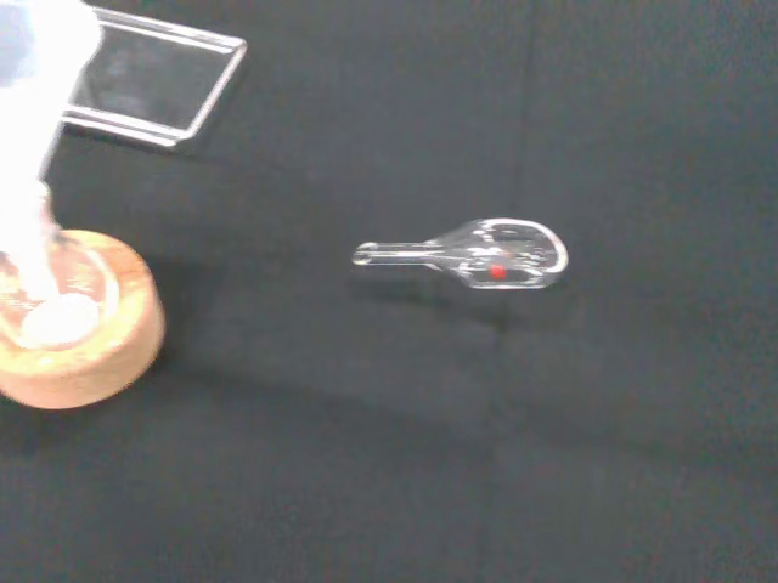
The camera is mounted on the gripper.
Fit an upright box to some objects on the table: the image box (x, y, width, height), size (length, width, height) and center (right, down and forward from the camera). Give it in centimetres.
clear glass flask: [353, 219, 216, 70], [10.8, 3.0, 2.7], [3.7, -2.1, 38.0] cm

